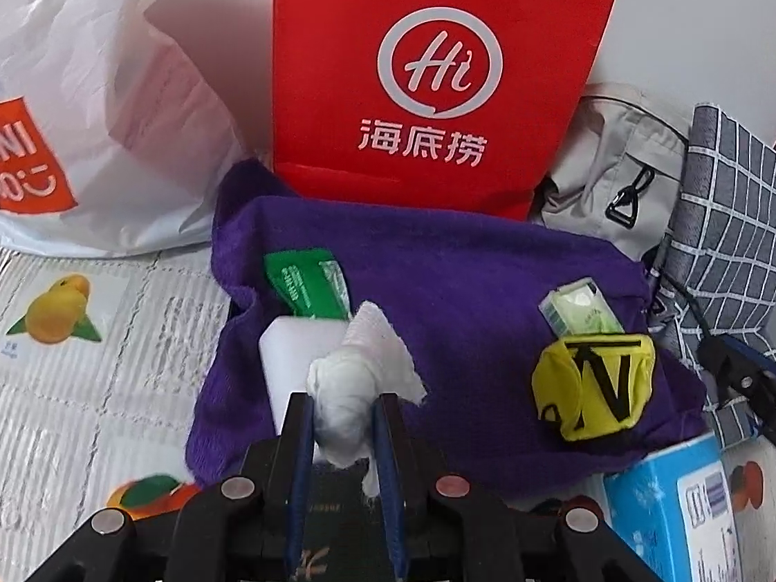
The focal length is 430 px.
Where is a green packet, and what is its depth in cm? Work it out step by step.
Location: (308, 278)
Edges: (273, 287), (345, 283)
Apparent size = sqrt((345 - 273)^2 + (287 - 283)^2) = 72 px
True size: about 5.3 cm
Depth = focal length * true size / apparent size = 430 * 5.3 / 72 = 31.7 cm
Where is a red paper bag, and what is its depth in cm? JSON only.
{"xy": [438, 32], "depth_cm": 22.9}
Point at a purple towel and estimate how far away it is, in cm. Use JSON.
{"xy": [461, 284], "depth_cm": 33.3}
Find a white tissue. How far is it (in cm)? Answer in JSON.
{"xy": [373, 362], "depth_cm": 13.4}
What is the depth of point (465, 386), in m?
0.280
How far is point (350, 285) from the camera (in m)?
0.318
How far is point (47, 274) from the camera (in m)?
0.293
